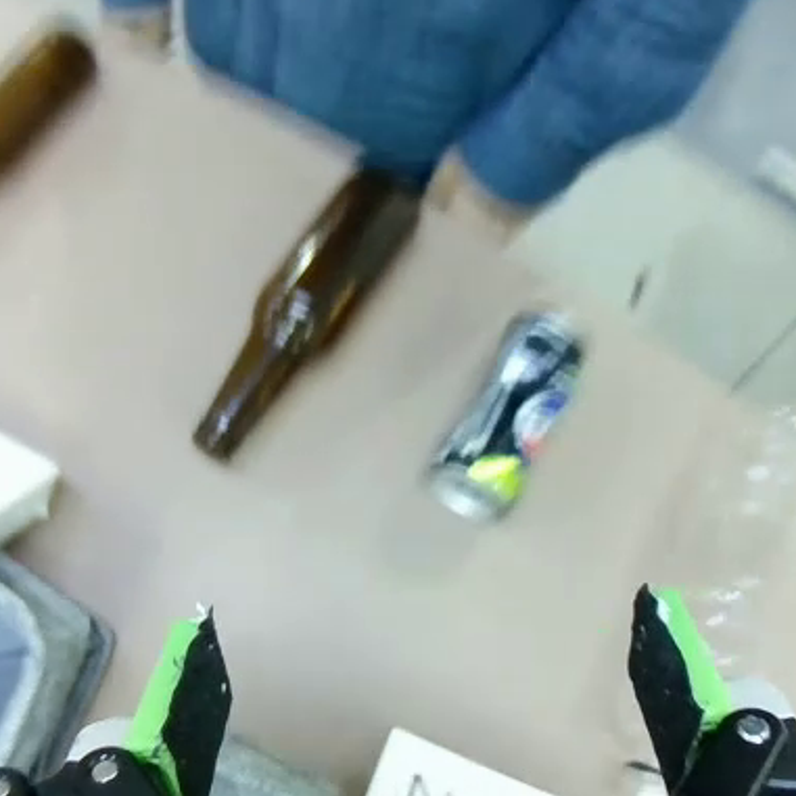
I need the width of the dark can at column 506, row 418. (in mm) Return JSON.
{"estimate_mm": 45}

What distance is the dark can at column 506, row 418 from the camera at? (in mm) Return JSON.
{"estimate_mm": 413}

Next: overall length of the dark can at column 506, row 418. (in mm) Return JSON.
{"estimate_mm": 128}

